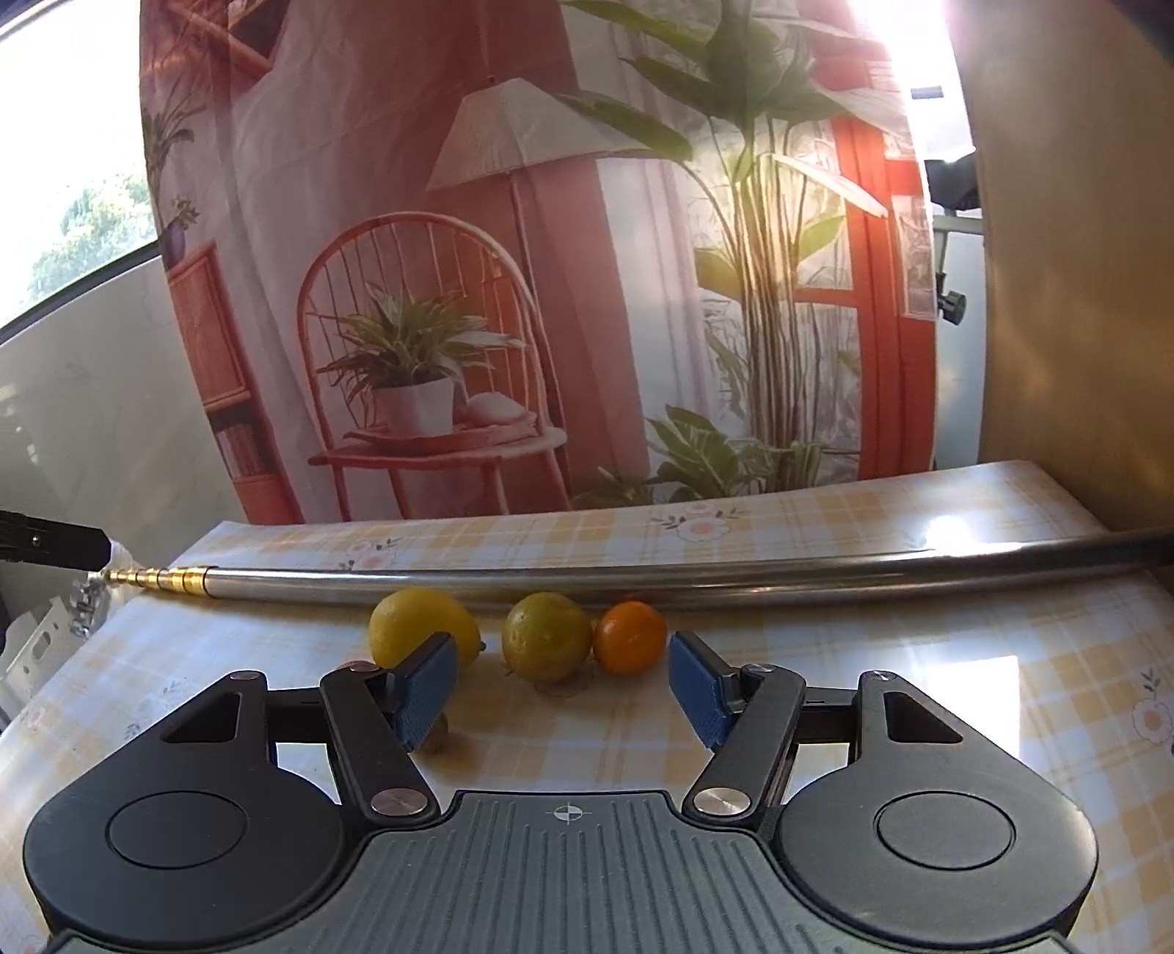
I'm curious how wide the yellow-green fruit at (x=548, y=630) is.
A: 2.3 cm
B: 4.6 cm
B
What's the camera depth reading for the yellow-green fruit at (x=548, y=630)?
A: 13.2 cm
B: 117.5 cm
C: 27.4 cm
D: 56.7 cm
C
